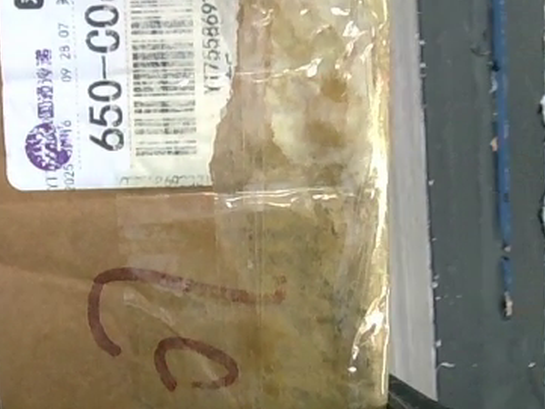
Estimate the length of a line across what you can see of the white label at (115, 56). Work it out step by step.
Real span ≈ 3.9 cm
Endpoints: (0, 59), (231, 54)
Span in the image = √((231 − 0)² + (59 − 54)²) = 231 px
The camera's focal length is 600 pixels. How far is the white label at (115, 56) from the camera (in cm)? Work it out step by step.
Depth = focal length × real span ÷ span in the image = 600 × 3.9 ÷ 231 = 10.1 cm
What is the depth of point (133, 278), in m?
0.103
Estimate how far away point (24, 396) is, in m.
0.105
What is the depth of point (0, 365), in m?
0.104
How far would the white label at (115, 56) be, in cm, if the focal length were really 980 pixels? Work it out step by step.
Depth = focal length × real span ÷ span in the image = 980 × 3.9 ÷ 231 = 16.5 cm
